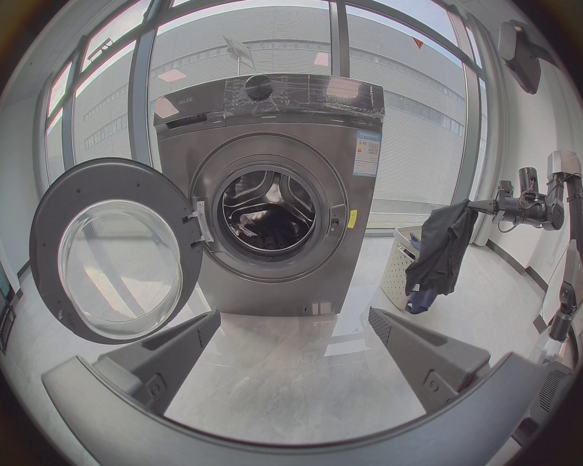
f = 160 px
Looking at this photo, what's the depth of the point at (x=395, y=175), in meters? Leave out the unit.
1.133
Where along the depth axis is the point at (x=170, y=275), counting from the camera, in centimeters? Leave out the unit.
29.5
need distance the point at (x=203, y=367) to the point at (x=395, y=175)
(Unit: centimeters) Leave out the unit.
170.2
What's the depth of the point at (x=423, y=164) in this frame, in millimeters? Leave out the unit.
1080
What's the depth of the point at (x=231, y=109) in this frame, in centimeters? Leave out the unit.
28.0
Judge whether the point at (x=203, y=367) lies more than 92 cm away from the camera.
no
